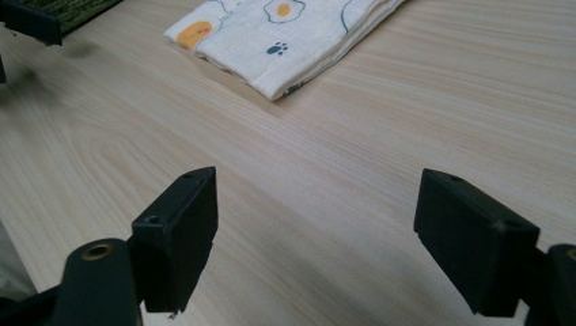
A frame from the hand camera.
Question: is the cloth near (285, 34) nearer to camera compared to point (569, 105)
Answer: no

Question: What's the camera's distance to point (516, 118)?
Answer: 14.3 cm, roughly.

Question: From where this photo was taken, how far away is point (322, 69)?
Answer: Roughly 19.2 cm from the viewpoint.

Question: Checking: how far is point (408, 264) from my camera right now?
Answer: Maybe 11.7 cm.

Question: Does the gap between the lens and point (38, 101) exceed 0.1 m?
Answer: yes

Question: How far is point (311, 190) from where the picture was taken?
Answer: Maybe 14.6 cm.

